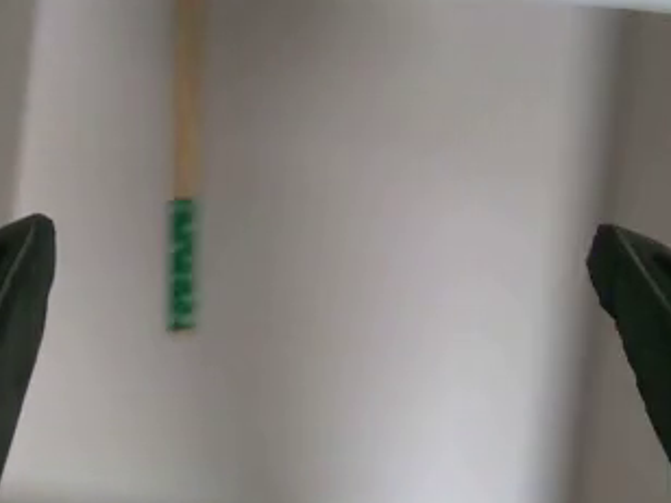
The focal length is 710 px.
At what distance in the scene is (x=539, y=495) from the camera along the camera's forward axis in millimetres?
384

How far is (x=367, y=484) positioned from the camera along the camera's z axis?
1.253 feet

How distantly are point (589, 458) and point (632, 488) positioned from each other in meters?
0.04

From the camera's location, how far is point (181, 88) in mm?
377

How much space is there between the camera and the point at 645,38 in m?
0.35

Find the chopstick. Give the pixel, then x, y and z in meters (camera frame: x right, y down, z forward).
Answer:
(181, 175), at (-0.082, -0.041, 0.377)

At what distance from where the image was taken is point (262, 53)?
38.0cm

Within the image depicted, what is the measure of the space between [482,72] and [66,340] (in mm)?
264

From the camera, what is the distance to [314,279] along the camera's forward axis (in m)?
0.38

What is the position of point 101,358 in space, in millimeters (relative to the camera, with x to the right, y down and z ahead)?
(-127, 58, 376)

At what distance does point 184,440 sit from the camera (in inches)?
14.89

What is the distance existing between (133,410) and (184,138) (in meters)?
0.15

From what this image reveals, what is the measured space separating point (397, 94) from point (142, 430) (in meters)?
0.23

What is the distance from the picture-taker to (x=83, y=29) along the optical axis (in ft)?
1.23

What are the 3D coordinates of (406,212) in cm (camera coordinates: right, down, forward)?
(3.7, -2.1, 38.4)
